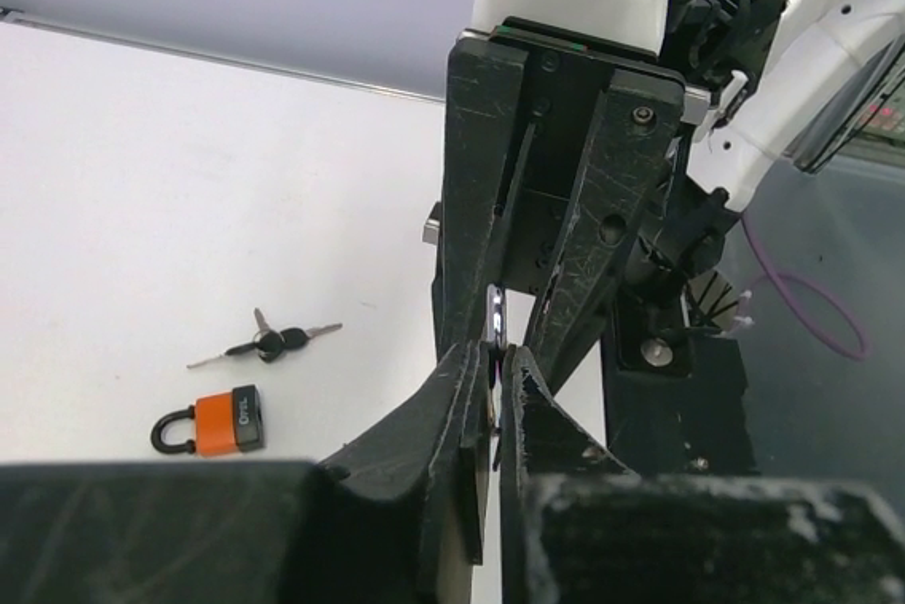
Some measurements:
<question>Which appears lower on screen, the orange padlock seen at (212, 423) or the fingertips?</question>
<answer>In the picture, the orange padlock seen at (212, 423) appears lower than the fingertips.</answer>
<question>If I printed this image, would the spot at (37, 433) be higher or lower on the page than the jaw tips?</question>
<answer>The spot at (37, 433) is lower in the image.</answer>
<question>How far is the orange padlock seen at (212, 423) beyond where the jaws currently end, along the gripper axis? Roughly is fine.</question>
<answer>0.12 metres along the approach axis.</answer>
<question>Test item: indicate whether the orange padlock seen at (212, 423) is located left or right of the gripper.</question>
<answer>My answer: left.</answer>
